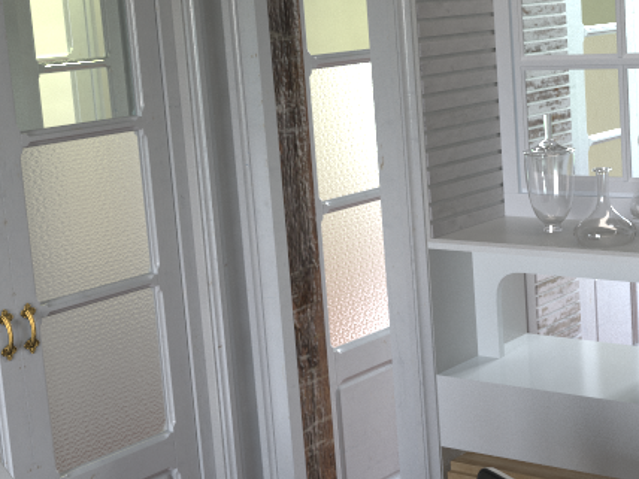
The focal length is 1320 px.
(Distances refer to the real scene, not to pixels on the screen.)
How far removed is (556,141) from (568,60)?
0.72ft

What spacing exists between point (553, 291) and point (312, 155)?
55.6 inches

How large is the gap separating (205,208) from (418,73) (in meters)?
0.73

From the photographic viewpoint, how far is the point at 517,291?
3.59 m

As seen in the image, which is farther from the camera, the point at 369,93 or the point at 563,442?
the point at 369,93

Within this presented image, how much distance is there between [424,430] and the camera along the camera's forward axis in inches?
132

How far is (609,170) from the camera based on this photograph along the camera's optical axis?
2990 mm

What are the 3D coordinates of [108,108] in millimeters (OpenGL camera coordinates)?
(-525, 331, -3385)

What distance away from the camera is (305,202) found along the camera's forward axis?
12.3 feet

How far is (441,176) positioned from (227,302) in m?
0.73

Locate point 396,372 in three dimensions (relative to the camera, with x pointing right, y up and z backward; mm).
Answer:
(199, -341, -3405)

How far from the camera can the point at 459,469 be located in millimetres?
3359

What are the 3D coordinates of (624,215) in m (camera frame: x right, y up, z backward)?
(0.76, 0.06, -3.26)

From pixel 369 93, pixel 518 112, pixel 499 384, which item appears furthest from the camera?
pixel 369 93

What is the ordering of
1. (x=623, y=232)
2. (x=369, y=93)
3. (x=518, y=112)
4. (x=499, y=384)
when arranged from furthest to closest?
(x=369, y=93)
(x=518, y=112)
(x=499, y=384)
(x=623, y=232)

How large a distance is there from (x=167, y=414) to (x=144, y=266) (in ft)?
1.35

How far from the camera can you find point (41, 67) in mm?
3226

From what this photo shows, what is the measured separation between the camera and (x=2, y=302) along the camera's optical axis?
3170 millimetres

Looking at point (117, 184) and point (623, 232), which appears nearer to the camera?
point (623, 232)

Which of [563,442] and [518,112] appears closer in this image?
[563,442]

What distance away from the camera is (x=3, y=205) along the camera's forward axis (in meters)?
3.15

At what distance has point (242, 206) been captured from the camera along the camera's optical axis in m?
3.63

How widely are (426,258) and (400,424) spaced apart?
461 mm
